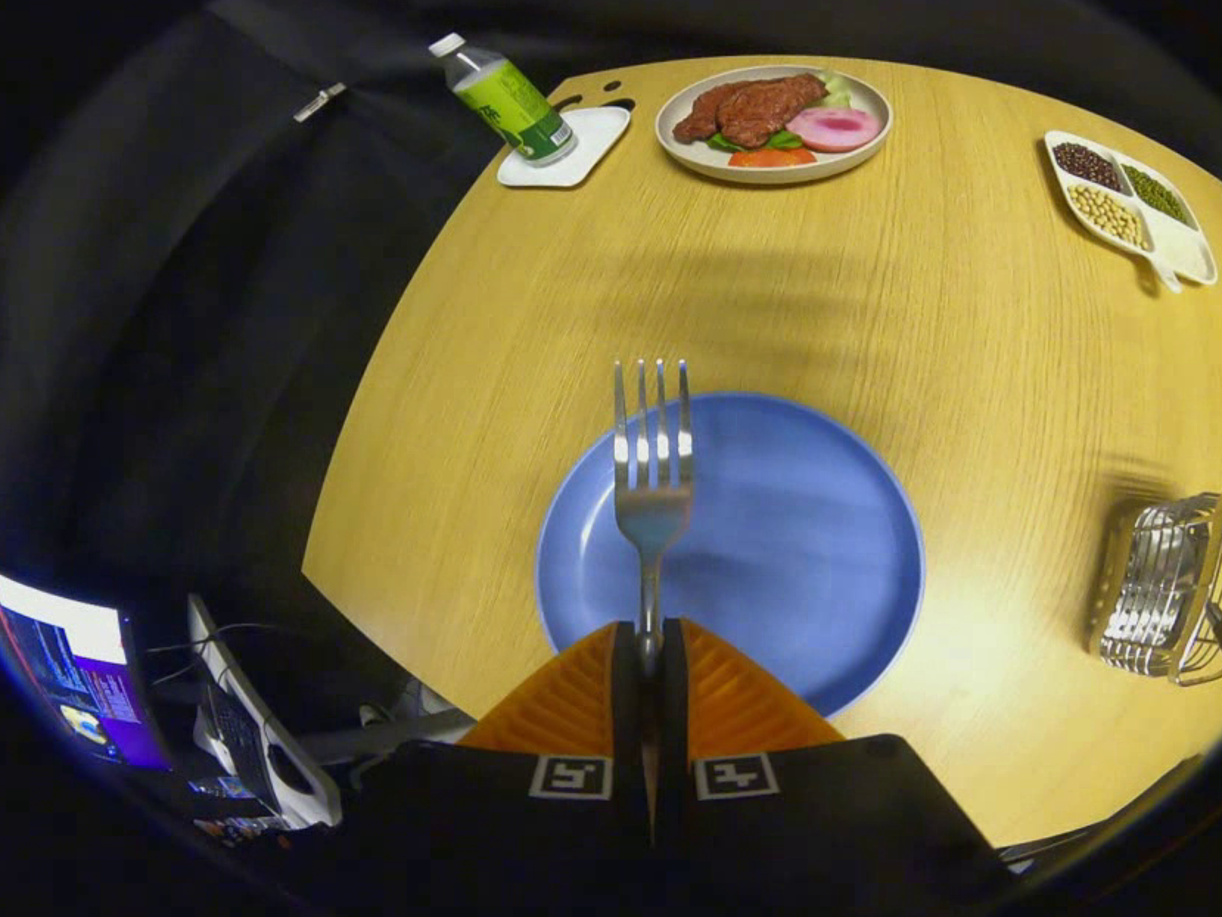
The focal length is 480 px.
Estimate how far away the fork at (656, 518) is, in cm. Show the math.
Actual size ≈ 2.5 cm
Edges: (616, 518), (689, 518)
Size in pixels = 689 - 616 = 73 px
Distance = focal length * actual size / size in pixels = 480 * 2.5 / 73 = 16.4 cm
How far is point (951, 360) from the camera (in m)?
0.249
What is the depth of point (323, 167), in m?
0.575
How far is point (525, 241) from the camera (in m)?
0.419
